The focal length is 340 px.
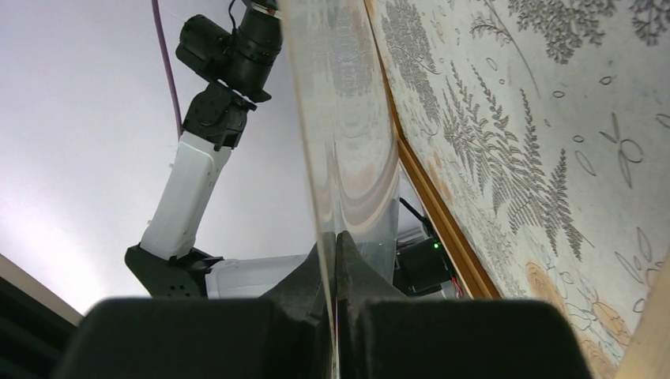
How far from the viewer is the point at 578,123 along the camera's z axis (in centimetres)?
10.4

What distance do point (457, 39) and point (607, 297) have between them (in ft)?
0.431

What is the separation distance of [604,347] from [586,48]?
12.6 cm

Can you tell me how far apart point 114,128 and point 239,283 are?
0.400 metres

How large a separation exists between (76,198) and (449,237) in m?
0.745

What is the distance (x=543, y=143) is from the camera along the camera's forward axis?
128 millimetres

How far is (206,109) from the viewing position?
0.438m

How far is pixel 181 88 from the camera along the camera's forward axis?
600 mm

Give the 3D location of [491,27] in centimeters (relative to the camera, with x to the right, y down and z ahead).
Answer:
(6.0, -6.6, 13.4)

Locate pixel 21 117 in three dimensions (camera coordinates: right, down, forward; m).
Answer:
(-0.559, -0.135, 0.597)

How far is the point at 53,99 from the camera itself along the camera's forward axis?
0.586 metres

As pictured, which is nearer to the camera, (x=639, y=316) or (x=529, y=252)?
(x=639, y=316)

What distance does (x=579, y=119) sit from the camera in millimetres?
103

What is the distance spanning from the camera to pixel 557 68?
0.342 ft

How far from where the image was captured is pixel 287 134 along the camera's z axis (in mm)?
675

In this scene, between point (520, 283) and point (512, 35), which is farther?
point (520, 283)

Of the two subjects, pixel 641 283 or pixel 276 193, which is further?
pixel 276 193
